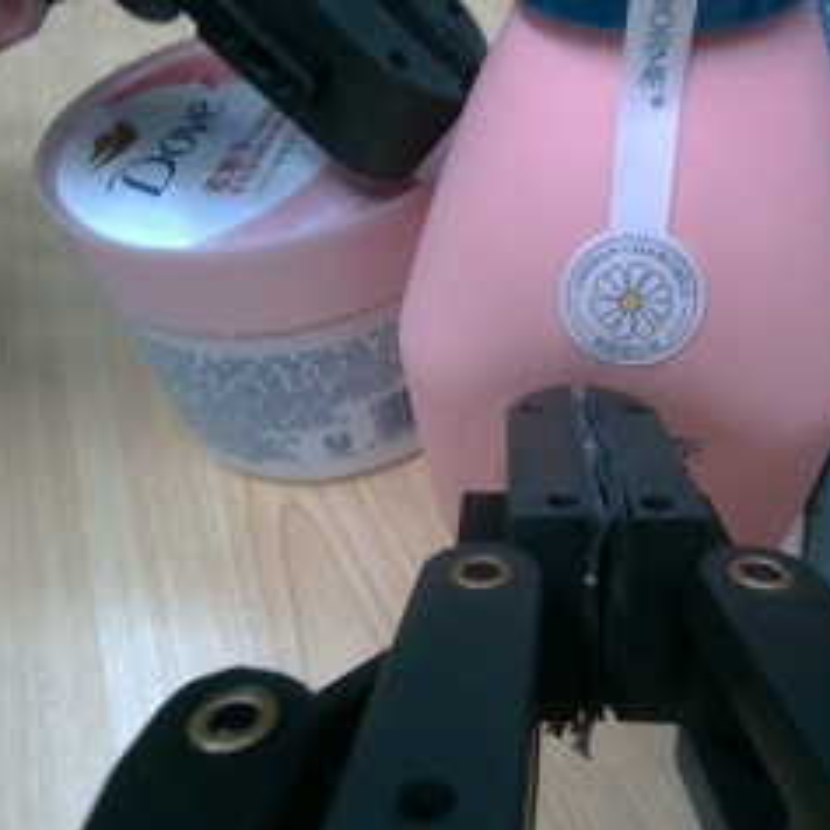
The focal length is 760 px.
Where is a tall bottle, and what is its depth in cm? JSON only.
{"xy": [639, 264], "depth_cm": 9.2}
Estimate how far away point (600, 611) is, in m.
0.08
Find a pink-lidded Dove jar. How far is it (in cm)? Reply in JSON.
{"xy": [246, 253], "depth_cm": 13.2}
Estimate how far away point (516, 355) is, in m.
0.10
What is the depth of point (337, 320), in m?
0.15
